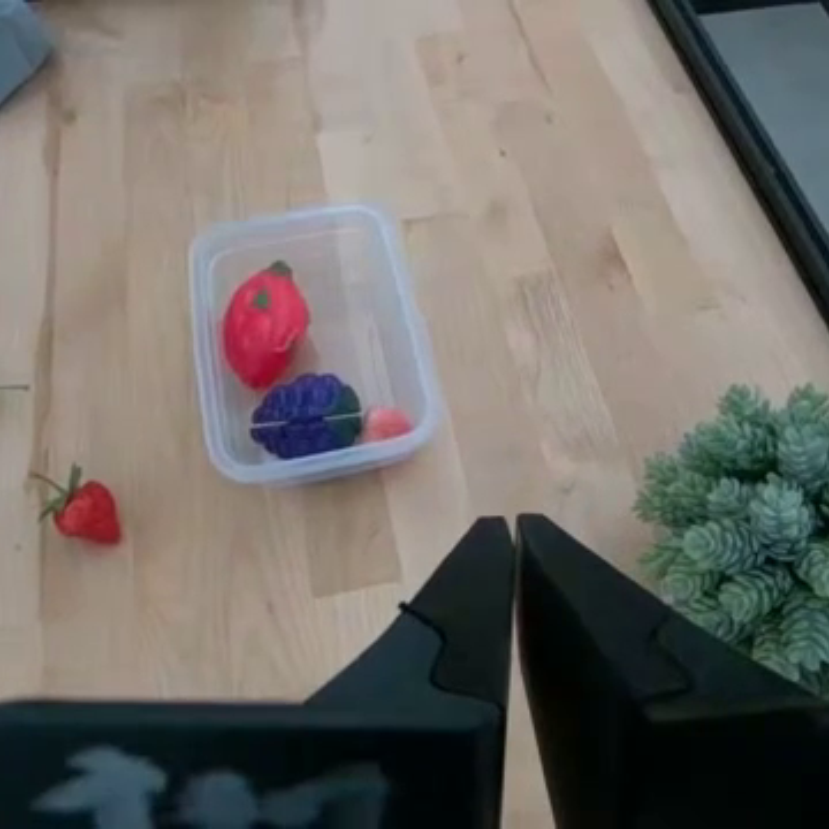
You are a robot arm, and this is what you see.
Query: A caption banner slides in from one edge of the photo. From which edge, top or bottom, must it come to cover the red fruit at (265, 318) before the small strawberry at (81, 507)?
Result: top
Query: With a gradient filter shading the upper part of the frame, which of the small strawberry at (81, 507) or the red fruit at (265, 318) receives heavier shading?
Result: the red fruit
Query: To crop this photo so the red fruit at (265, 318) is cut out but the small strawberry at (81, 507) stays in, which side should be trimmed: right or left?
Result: right
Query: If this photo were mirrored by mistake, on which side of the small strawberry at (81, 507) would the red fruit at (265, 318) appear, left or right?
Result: left
